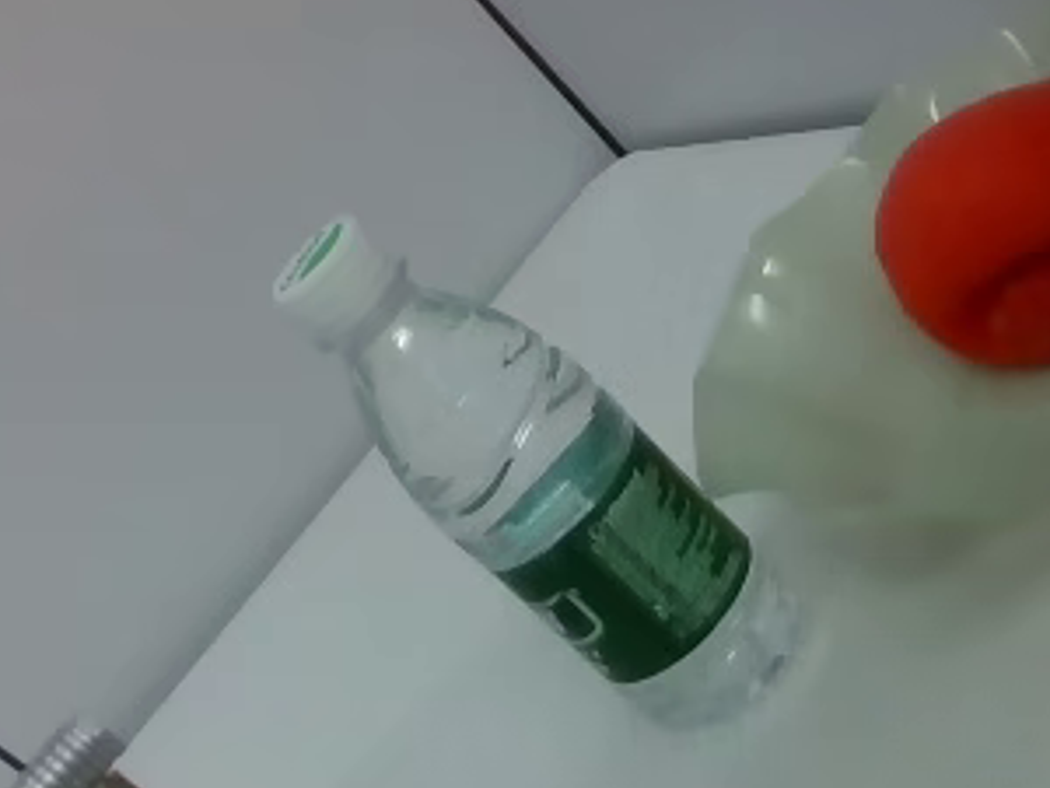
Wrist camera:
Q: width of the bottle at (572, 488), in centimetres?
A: 5.9 centimetres
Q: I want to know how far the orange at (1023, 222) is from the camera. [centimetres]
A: 60.1 centimetres
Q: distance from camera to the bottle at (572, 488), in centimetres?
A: 58.2 centimetres
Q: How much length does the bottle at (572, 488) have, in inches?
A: 7.2 inches
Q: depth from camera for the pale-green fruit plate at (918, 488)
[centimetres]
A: 57.7 centimetres
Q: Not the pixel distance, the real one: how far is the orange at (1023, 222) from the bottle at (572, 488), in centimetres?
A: 15.0 centimetres
